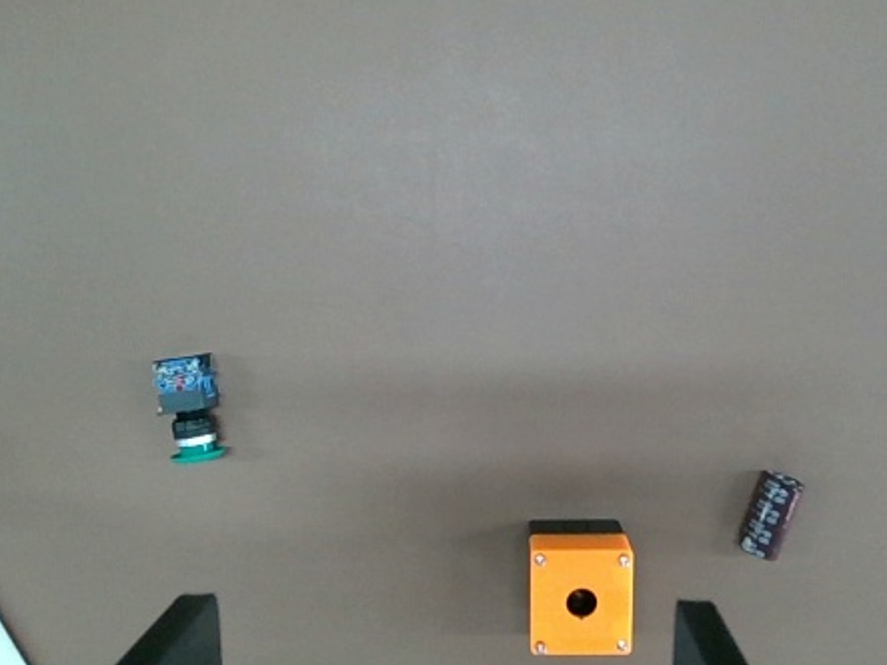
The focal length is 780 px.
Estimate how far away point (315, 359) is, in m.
0.59
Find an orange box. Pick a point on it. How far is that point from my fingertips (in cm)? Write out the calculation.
Where the fingertips would meet: pixel (454, 619), depth ≈ 16.4 cm
Orange box: pixel (577, 559), depth ≈ 54.5 cm
Ahead = object depth - fingertip depth = 54.5 - 16.4 = 38.1 cm
Right of the fingertips ≈ 6.1 cm
Down from the fingertips ≈ 9.7 cm
Total distance = sqrt(ahead^2 + right^2 + down^2) = sqrt(38.1^2 + 6.1^2 + 9.7^2) = 39.8 cm
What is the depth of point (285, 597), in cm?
61.0
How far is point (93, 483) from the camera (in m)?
0.60
